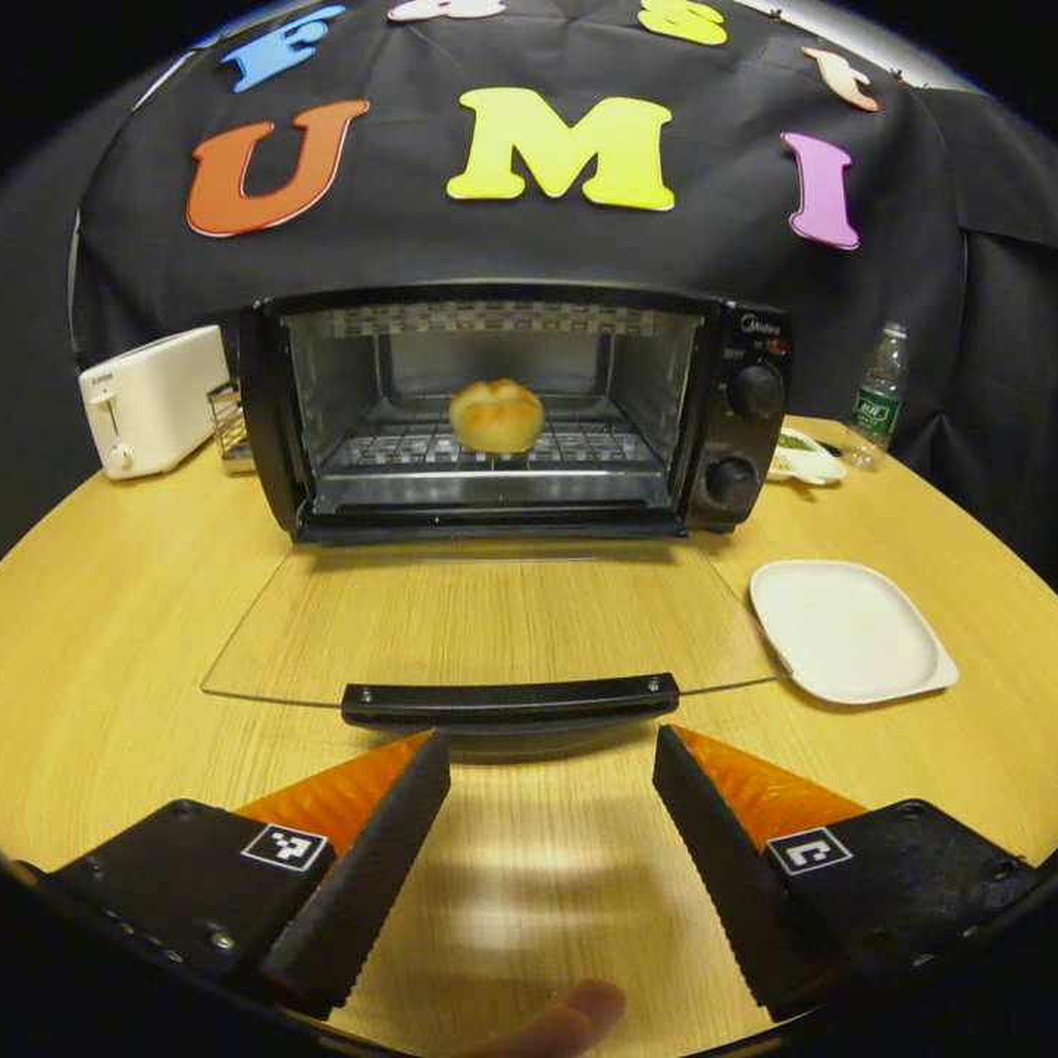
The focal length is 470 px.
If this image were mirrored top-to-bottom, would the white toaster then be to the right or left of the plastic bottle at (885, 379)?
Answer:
left
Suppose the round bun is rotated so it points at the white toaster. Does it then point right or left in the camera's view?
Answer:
left
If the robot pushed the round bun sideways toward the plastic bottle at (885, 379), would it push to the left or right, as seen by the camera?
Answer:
right
